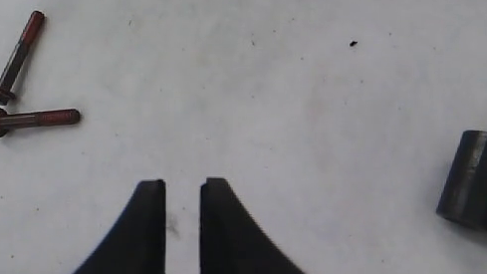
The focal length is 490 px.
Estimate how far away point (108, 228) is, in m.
0.266
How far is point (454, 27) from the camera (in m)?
0.214
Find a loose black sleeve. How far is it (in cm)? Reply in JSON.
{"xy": [465, 179], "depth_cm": 18.1}
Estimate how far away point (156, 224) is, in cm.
9.5
